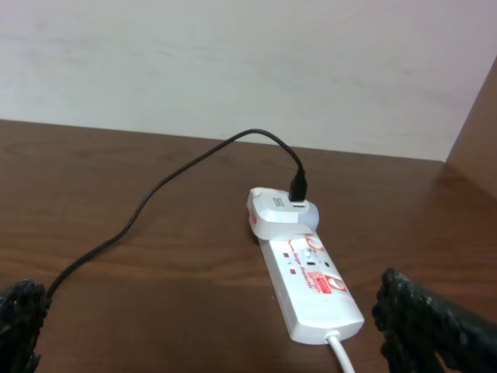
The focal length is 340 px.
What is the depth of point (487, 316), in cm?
32.6
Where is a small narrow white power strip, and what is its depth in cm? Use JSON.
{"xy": [322, 314], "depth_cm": 27.2}
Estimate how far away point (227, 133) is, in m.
0.632
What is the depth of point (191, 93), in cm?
58.8
